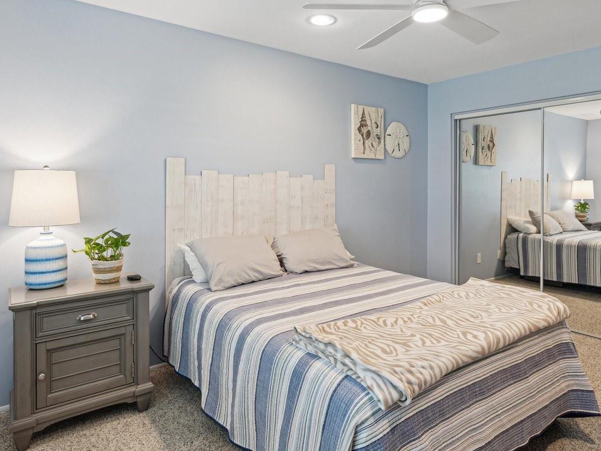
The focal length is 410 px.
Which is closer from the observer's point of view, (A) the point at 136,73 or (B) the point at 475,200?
(A) the point at 136,73

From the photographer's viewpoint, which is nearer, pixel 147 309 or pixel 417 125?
pixel 147 309

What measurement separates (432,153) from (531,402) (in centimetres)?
323

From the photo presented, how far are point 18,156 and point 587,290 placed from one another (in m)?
4.56

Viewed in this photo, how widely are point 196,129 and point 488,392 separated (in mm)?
2500

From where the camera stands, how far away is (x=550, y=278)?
3.87 meters

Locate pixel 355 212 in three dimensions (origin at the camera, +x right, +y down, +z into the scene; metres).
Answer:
(0.55, -0.14, 4.12)

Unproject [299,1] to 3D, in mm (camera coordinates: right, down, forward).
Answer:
(-3, -1411, 2497)

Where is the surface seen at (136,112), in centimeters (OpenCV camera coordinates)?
(-112, -78, 285)

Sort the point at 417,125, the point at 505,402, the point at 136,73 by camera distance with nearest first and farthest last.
1. the point at 505,402
2. the point at 136,73
3. the point at 417,125

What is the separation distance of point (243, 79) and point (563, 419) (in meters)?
3.12

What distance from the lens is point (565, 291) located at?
3.83m

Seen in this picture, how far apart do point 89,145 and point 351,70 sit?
245 cm

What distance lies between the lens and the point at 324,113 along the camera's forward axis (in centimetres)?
380

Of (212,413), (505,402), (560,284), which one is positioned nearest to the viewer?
(505,402)

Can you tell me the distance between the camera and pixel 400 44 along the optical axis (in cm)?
324

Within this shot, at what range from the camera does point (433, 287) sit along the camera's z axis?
106 inches

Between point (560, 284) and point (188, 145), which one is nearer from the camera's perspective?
point (188, 145)

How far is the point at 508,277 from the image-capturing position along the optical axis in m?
4.21

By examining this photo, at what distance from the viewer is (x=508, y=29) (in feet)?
9.51

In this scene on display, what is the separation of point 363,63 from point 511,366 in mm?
2947

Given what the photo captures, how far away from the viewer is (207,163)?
3169 mm

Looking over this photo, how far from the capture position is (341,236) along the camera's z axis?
403 centimetres
